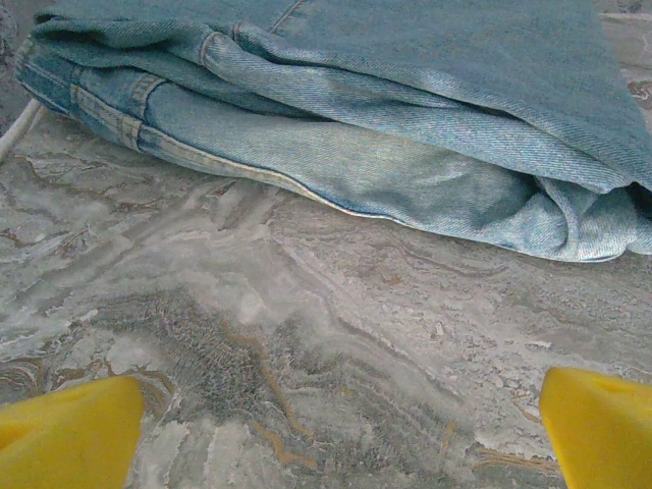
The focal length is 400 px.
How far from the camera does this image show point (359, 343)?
167 mm

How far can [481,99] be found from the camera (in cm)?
17.3

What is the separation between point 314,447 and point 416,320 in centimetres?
6.6

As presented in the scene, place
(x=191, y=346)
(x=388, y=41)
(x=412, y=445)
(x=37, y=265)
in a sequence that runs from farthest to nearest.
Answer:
(x=388, y=41) > (x=37, y=265) > (x=191, y=346) > (x=412, y=445)

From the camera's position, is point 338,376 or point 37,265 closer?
point 338,376

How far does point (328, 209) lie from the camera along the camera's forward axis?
0.214 meters

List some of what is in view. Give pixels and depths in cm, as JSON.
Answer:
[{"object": "trousers", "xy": [387, 122], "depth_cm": 19.2}]

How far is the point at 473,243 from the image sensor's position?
0.198m

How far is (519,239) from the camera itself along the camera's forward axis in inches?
7.11

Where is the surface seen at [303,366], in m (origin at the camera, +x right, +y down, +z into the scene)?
(-0.011, 0.049, 0.162)

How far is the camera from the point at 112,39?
21.1 centimetres

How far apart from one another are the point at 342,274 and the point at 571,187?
0.110m

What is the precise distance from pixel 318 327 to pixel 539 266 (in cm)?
10.8

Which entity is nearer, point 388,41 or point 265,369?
point 265,369

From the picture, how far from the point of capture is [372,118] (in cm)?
19.4

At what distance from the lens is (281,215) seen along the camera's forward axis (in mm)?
212

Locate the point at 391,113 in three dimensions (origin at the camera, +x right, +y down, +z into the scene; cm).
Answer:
(2.9, -6.3, 19.0)

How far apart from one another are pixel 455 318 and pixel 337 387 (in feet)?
0.194
